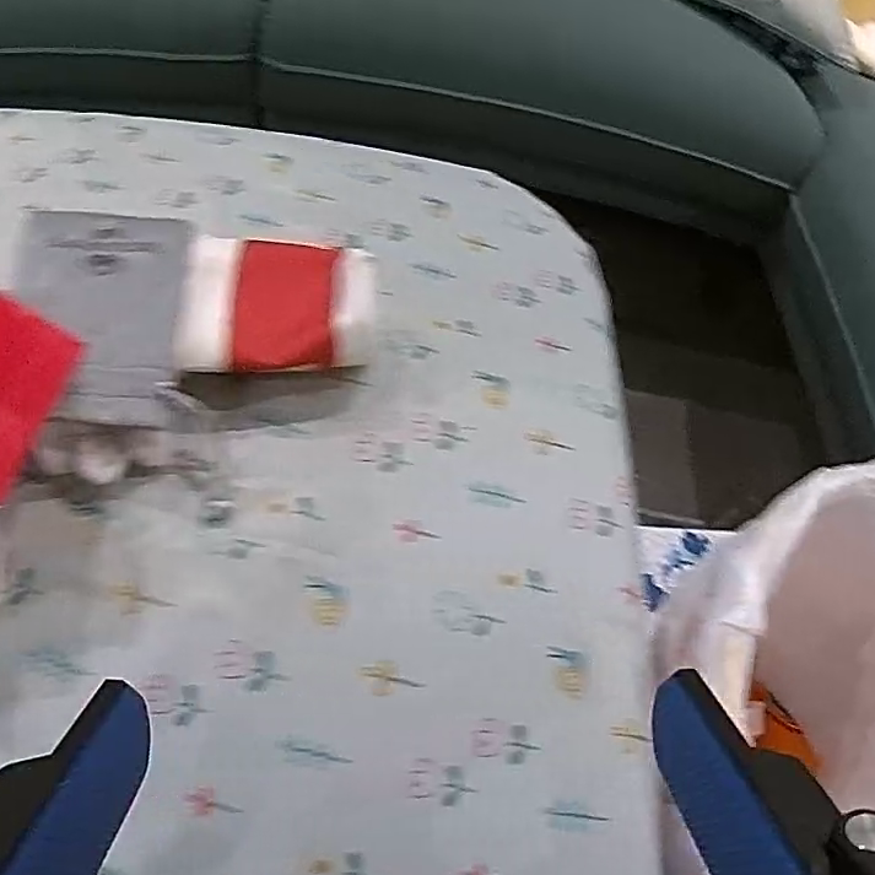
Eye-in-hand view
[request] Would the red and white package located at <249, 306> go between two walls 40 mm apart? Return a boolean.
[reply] False
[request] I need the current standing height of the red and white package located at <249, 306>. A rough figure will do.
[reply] 40 mm.
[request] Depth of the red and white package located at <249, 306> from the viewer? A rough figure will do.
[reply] 312 mm.
